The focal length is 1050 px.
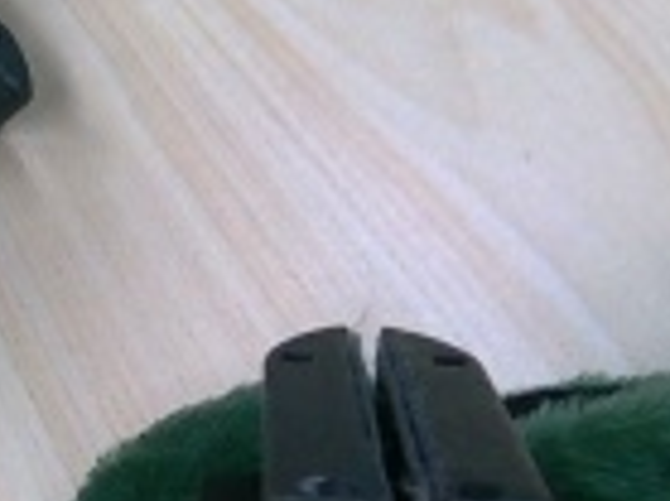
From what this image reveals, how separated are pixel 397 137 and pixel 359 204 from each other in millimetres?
16

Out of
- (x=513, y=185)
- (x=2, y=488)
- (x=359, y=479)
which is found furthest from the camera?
(x=513, y=185)

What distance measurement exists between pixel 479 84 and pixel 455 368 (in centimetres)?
10.6

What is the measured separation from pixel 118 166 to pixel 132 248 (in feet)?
0.06

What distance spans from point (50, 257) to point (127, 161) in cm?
2.3

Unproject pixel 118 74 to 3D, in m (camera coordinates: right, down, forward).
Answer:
(-0.041, -0.033, 0.198)

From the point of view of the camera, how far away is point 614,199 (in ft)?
0.59

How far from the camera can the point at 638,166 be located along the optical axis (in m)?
0.18

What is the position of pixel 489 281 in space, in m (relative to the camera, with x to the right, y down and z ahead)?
(0.025, 0.005, 0.172)

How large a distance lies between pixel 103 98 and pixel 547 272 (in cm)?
8.6

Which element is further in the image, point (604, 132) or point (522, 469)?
point (604, 132)

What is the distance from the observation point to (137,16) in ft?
0.68

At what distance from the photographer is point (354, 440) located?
3.29 inches

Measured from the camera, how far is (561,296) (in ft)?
0.56

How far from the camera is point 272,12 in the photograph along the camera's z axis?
205 millimetres

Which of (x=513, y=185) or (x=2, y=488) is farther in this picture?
(x=513, y=185)

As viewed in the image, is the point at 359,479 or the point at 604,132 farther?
the point at 604,132

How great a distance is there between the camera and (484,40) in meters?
0.20

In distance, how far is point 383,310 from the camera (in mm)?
170

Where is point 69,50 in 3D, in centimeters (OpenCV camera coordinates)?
(-5.1, -3.8, 20.2)

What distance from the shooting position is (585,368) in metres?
0.16

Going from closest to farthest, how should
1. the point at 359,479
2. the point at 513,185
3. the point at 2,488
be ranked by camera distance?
the point at 359,479, the point at 2,488, the point at 513,185

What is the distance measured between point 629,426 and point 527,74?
100 mm
